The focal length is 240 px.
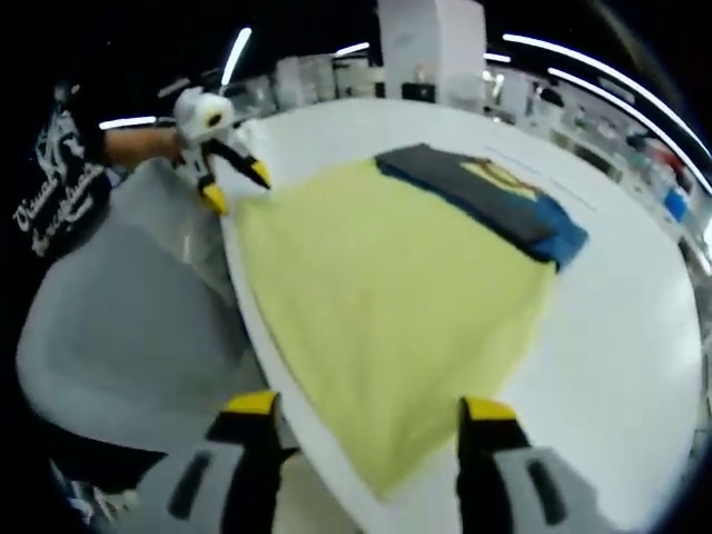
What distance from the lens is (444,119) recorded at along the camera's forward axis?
0.664 meters

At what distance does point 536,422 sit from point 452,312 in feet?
0.348

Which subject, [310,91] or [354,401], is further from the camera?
[310,91]

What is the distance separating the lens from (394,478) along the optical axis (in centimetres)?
9.8

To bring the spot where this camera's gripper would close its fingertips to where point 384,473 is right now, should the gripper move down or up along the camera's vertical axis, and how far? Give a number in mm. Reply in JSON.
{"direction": "down", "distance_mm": 48}

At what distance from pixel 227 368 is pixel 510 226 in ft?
0.994

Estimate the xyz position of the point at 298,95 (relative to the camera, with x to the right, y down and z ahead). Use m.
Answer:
(-1.584, -4.595, 3.935)

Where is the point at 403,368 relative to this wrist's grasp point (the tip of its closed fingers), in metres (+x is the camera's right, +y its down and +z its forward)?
(0.013, -0.004, 0.015)

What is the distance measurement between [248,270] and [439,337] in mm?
185

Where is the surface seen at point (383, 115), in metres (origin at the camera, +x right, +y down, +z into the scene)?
(0.068, -0.673, 0.718)

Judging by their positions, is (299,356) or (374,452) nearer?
(374,452)

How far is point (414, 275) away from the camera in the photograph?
192 millimetres

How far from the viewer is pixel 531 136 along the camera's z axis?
63.5cm

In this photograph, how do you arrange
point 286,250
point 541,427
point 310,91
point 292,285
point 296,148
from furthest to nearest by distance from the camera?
1. point 310,91
2. point 296,148
3. point 286,250
4. point 292,285
5. point 541,427

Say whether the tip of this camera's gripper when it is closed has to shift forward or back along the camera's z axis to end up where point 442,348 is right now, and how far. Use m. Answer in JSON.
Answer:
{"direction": "forward", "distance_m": 0.021}

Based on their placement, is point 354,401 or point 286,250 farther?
point 286,250

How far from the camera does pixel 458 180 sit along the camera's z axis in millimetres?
291

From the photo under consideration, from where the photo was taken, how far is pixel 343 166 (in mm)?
356

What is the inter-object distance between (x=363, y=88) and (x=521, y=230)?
5832mm

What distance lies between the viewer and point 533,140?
0.581 metres

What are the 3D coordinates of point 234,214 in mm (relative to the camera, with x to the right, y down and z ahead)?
(-195, -111, 295)

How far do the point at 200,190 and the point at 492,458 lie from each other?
1.172 feet

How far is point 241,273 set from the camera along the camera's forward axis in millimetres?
212

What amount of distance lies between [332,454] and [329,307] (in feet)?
0.348

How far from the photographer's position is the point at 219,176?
1.467 feet

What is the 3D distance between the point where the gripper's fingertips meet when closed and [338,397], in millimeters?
31

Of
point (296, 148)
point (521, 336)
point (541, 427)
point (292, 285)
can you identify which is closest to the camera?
point (541, 427)
